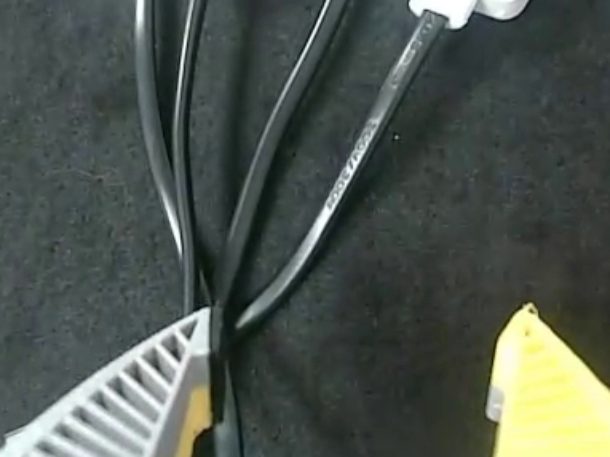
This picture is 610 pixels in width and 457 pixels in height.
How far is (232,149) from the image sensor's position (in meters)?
0.167

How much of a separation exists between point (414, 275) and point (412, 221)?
0.011 metres

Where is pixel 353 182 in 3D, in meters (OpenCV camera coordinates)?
(0.010, -0.010, 0.156)

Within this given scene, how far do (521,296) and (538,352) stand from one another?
0.030 m

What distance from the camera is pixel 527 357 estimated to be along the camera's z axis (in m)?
0.118

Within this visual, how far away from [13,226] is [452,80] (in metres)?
0.111

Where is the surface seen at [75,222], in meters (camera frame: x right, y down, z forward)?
(-0.056, -0.001, 0.174)

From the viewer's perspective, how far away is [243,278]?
16.2 cm

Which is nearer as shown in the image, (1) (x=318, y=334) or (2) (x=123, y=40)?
(1) (x=318, y=334)

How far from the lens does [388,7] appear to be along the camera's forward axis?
0.164 metres

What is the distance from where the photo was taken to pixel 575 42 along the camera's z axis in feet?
0.505

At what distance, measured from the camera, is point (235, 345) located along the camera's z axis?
0.161 m

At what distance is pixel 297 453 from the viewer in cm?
15.4

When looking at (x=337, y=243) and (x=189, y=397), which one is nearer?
(x=189, y=397)

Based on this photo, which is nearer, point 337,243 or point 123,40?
point 337,243

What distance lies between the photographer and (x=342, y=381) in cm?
15.4

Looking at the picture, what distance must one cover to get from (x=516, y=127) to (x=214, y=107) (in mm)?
67

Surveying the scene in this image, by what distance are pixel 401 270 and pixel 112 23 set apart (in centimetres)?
9.6

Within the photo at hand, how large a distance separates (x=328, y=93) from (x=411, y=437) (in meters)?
0.075

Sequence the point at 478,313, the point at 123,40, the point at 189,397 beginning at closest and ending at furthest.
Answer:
the point at 189,397, the point at 478,313, the point at 123,40

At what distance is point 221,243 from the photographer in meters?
0.164

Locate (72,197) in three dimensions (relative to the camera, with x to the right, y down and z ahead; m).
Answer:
(-0.057, -0.008, 0.176)

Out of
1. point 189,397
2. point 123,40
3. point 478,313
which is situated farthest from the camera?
point 123,40
